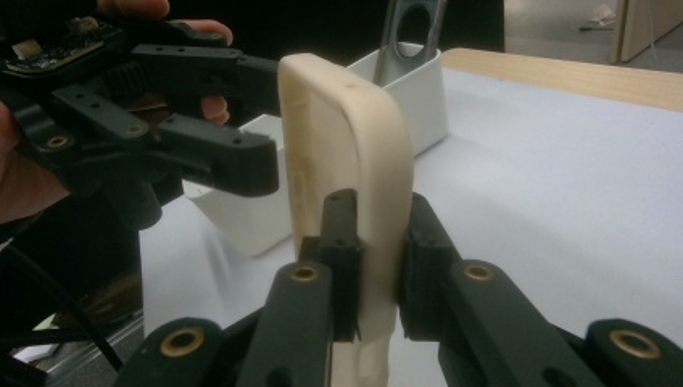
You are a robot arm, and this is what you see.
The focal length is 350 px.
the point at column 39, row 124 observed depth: 11.7 cm.
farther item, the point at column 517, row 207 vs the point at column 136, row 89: The point at column 517, row 207.
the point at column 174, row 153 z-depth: 12.3 cm.
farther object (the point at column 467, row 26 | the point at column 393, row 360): The point at column 467, row 26.
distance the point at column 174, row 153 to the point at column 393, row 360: 19.1 cm.
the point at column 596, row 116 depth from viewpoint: 33.5 cm.
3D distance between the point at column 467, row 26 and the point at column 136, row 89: 154.1 cm.
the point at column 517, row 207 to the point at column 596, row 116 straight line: 14.0 cm.
